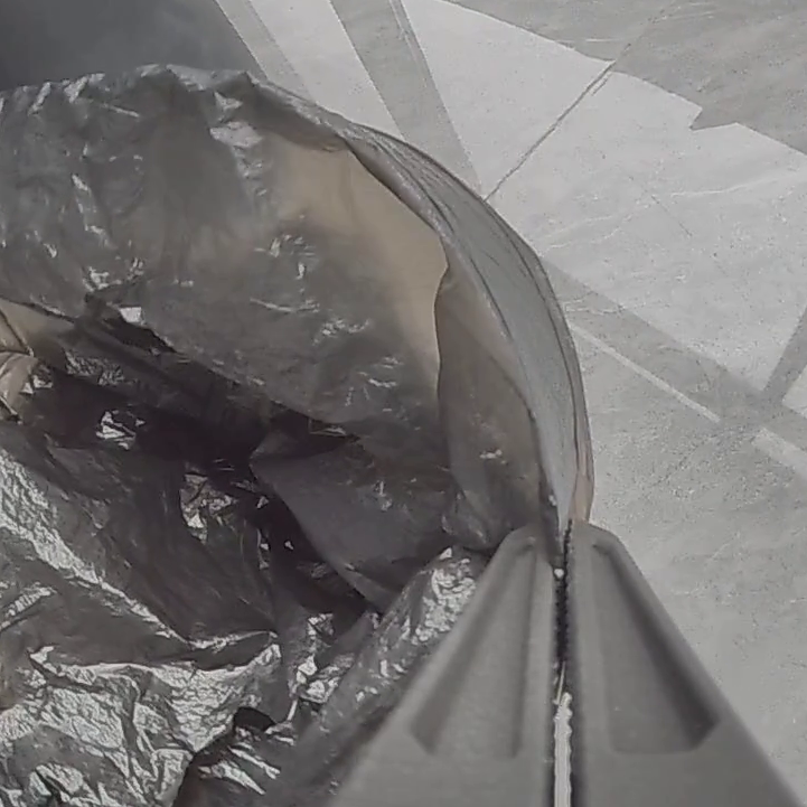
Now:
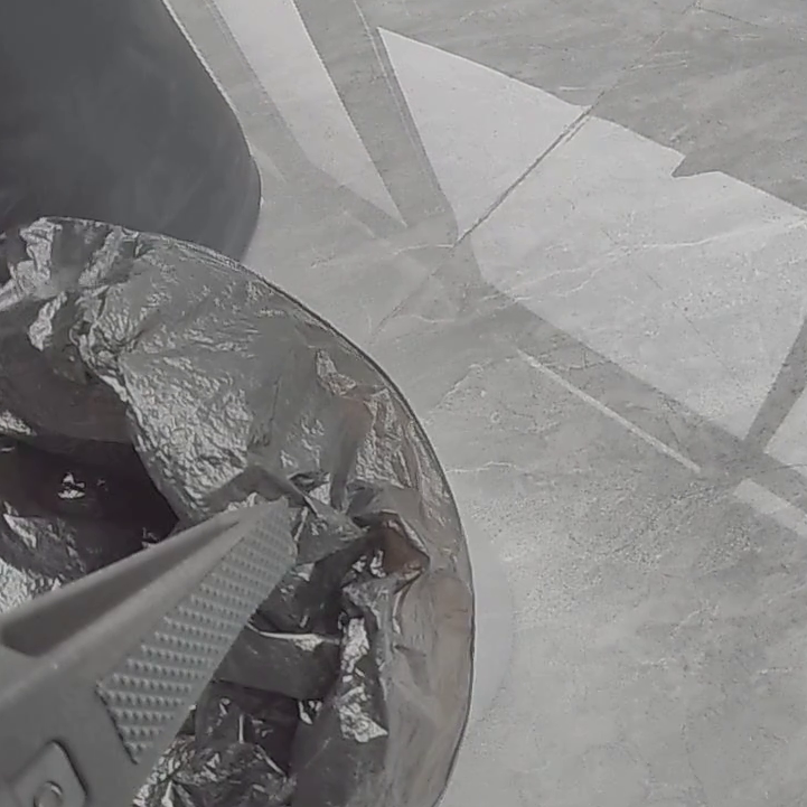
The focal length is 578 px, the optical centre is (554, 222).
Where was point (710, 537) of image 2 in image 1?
[739, 473]
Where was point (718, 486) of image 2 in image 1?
[741, 428]
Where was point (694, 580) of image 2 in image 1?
[725, 514]
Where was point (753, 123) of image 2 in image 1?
[777, 73]
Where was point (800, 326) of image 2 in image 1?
out of view
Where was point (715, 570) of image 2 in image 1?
[745, 504]
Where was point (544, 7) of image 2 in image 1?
out of view
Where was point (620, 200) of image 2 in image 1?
[648, 150]
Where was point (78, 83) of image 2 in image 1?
[114, 49]
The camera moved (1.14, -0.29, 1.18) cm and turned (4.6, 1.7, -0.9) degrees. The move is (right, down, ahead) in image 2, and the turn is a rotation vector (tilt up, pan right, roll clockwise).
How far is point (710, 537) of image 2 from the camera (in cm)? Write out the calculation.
Match in image 1: (739, 473)
Lens distortion: too large to triangulate
Estimated depth ≈ 33.1 cm
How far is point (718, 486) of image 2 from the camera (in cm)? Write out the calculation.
Match in image 1: (741, 428)
Lens distortion: too large to triangulate
Estimated depth ≈ 34.9 cm
